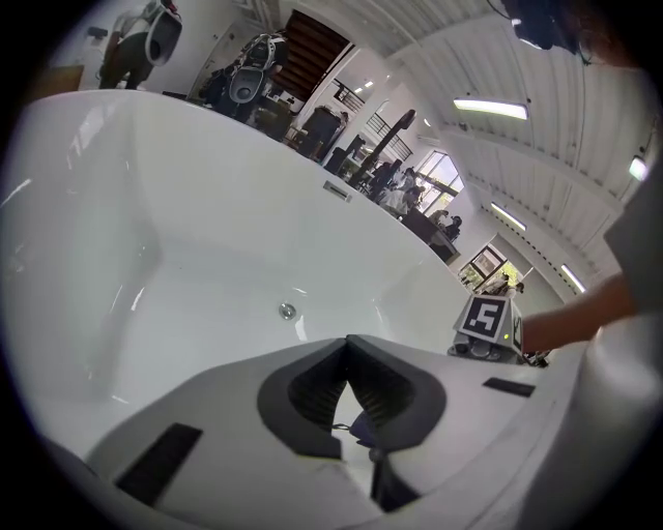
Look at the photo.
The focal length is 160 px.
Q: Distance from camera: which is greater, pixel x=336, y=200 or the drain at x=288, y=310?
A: The drain at x=288, y=310
